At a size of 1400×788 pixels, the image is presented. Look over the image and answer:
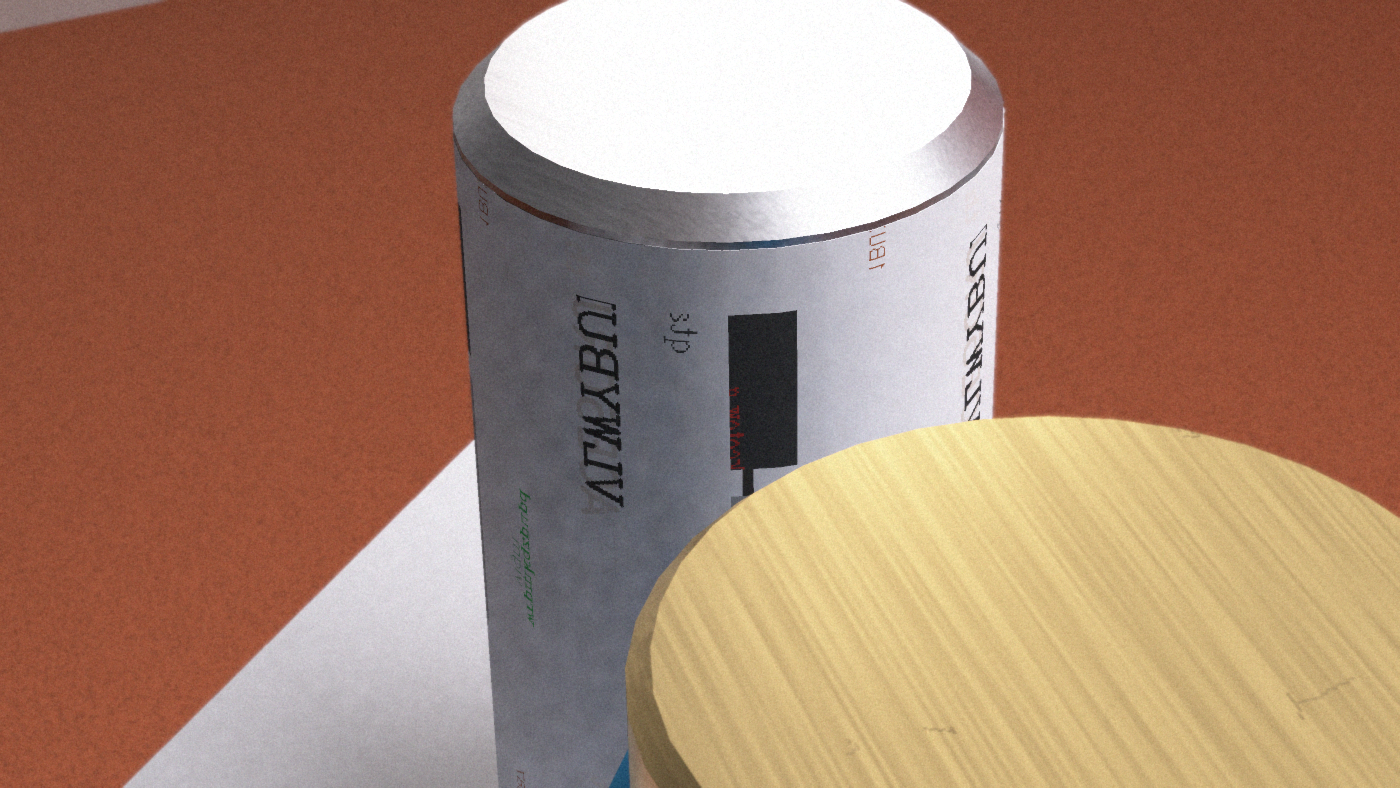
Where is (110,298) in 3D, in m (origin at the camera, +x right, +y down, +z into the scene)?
(-0.589, -0.095, 3.059)

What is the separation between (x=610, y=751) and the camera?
38.4cm

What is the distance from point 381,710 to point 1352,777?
0.843ft

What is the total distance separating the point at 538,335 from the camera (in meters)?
0.36

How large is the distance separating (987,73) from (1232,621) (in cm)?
14.4

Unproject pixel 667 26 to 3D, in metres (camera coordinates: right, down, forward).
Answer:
(-0.004, -0.045, 0.376)

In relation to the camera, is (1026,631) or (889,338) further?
(889,338)

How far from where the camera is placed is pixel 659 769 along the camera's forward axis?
0.23 meters

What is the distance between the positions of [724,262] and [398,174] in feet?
9.68

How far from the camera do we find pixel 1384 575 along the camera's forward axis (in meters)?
0.24

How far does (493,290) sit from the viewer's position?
1.182 ft

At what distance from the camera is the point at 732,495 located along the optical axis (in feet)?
1.17

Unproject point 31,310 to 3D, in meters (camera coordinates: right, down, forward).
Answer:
(-0.664, -0.083, 3.042)

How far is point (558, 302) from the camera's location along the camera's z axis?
351mm

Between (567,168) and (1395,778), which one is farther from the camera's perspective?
(567,168)

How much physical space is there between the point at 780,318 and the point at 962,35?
321.5 cm

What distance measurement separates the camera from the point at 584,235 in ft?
1.13

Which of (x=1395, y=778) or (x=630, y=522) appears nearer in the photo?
(x=1395, y=778)

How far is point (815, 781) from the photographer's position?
0.729 feet

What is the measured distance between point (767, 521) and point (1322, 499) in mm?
46

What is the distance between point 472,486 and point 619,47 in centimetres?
15.1
